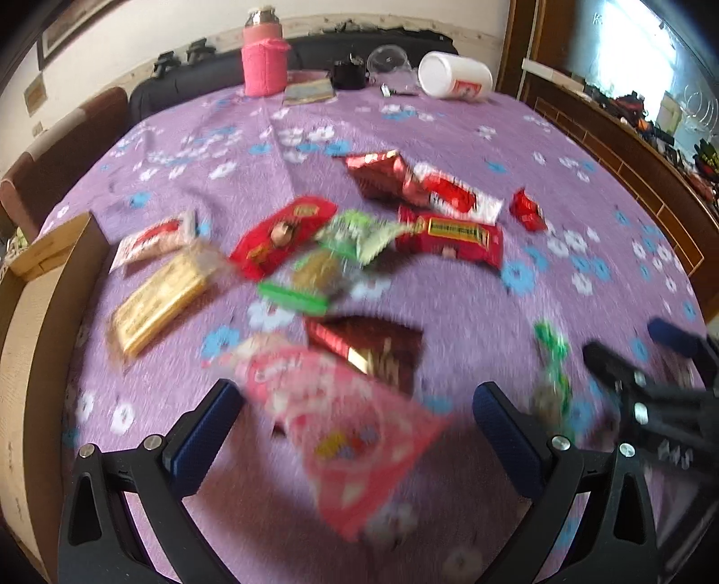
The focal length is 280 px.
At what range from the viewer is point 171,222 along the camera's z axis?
0.16 m

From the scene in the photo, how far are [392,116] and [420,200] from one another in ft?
0.68

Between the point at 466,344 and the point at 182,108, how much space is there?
65.4 cm

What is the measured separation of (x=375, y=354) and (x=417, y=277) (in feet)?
0.22

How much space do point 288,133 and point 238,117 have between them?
6.01 inches

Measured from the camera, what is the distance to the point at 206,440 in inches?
2.97

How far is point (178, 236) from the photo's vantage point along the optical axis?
0.512ft

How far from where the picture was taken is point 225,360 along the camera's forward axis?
120 millimetres

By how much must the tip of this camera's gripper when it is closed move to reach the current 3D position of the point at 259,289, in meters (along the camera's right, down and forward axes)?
(-0.049, -0.041, 0.003)

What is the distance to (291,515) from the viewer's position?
0.08 meters

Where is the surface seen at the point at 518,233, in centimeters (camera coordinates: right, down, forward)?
(11.7, -5.0, 17.4)

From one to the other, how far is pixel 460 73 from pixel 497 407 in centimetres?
46.0

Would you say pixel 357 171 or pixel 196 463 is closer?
pixel 196 463

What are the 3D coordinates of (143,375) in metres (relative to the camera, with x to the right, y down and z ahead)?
(-0.114, 0.039, 0.111)

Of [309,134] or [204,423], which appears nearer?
[204,423]

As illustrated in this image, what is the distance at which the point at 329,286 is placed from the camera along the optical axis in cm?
13.1

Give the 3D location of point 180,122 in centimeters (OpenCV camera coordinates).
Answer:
(-30.9, -31.4, 33.3)

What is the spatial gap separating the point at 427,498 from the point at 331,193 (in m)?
0.19

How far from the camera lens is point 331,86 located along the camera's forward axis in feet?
1.16

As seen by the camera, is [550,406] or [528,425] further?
[550,406]

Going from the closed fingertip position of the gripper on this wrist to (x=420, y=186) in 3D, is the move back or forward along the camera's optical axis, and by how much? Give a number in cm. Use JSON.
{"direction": "forward", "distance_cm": 3.6}

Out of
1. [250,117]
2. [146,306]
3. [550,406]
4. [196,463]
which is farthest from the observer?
[250,117]

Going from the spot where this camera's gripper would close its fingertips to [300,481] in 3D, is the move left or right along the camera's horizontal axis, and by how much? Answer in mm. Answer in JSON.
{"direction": "left", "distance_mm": 22}

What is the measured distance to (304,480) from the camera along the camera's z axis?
0.303 feet

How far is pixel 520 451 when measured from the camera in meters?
0.07

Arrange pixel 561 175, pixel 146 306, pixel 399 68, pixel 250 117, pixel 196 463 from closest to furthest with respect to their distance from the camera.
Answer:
pixel 196 463 < pixel 146 306 < pixel 561 175 < pixel 250 117 < pixel 399 68

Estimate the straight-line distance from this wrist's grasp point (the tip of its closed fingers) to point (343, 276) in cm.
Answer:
4.9
